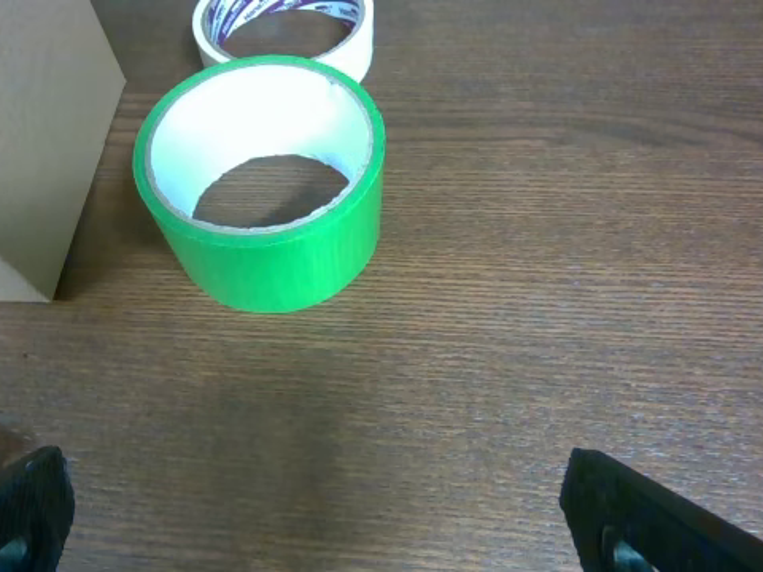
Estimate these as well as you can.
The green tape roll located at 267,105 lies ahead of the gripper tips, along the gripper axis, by 6 in.
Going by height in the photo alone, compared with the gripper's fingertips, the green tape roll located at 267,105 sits higher.
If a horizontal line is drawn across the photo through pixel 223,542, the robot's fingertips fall above it.
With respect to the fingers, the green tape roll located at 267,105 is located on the left.
